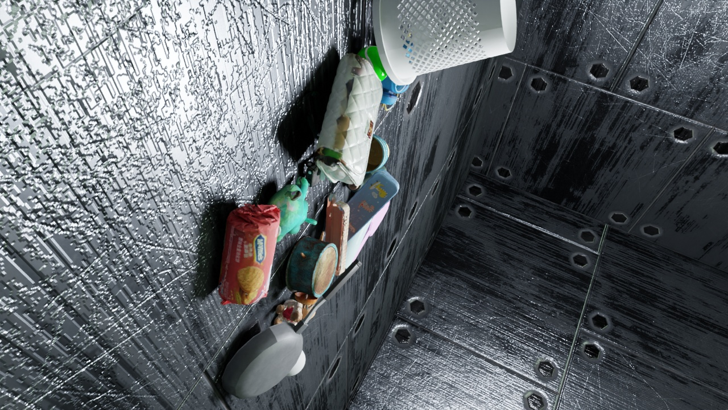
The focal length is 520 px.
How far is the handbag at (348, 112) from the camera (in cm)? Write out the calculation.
Opposite edges: (361, 57), (335, 182)
Real span parallel to the image plane ≈ 21.6 cm
Span in pixels = √((361 - 335)² + (182 - 57)²) = 128 px
Depth = focal length · real span / span in pixels = 520 · 21.6 / 128 = 87.8 cm
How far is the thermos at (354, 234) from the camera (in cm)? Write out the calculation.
Opposite edges: (356, 192), (351, 263)
Real span parallel to the image plane ≈ 17.2 cm
Span in pixels = √((356 - 351)² + (263 - 192)²) = 71 px
Depth = focal length · real span / span in pixels = 520 · 17.2 / 71 = 126.0 cm
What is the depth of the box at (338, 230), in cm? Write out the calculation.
Opposite edges: (341, 201), (336, 275)
Real span parallel to the image plane ≈ 16.1 cm
Span in pixels = √((341 - 336)² + (275 - 201)²) = 74 px
Depth = focal length · real span / span in pixels = 520 · 16.1 / 74 = 113.1 cm
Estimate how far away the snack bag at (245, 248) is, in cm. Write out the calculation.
Opposite edges: (256, 204), (242, 305)
Real span parallel to the image plane ≈ 14.9 cm
Span in pixels = √((256 - 242)² + (305 - 204)²) = 102 px
Depth = focal length · real span / span in pixels = 520 · 14.9 / 102 = 76.0 cm
